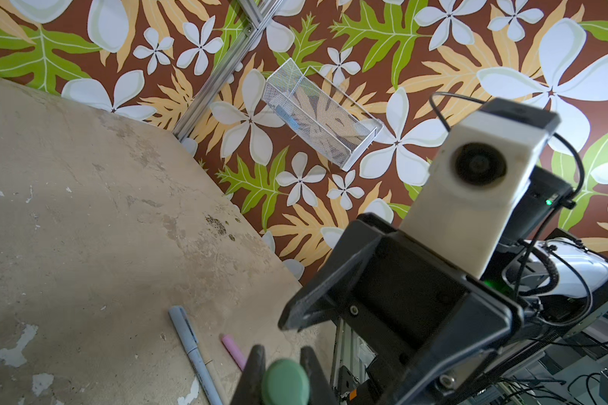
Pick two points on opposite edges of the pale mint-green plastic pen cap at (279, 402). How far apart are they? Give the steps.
Real size ≈ 1.1 cm
Edges: (262, 402), (307, 402)
Size in pixels = 307 - 262 = 45 px
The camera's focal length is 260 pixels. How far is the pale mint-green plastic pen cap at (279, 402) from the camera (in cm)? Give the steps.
Depth = focal length · real size / size in pixels = 260 · 1.1 / 45 = 6.4 cm
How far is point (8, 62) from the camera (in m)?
0.419
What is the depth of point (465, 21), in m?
0.594
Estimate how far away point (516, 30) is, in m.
0.568
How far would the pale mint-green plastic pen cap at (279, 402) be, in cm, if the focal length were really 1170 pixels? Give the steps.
Depth = focal length · real size / size in pixels = 1170 · 1.1 / 45 = 28.6 cm
